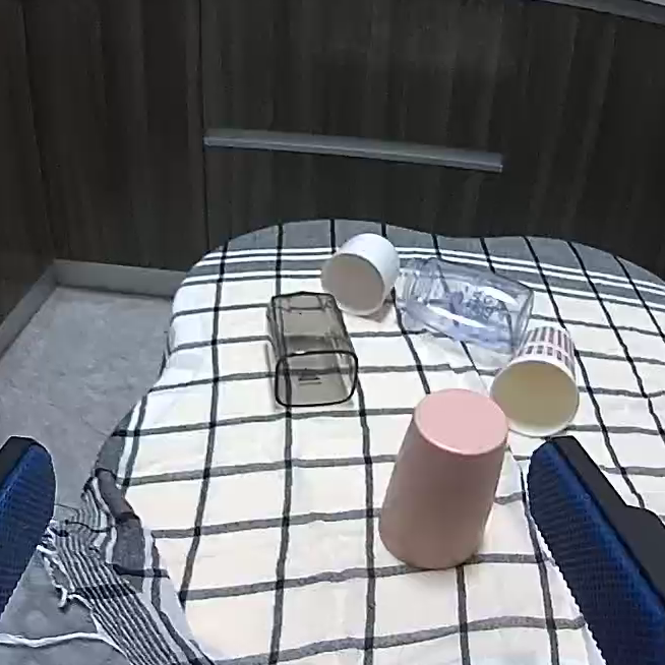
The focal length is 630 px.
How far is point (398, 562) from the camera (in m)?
0.380
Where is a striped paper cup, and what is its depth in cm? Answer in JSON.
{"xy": [537, 379], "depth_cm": 46.7}
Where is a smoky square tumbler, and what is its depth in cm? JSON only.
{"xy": [311, 350], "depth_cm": 49.3}
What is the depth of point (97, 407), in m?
1.182
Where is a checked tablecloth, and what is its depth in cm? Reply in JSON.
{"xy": [401, 597], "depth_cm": 35.7}
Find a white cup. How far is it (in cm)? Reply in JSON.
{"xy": [360, 274], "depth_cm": 60.6}
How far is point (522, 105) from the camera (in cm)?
110.2
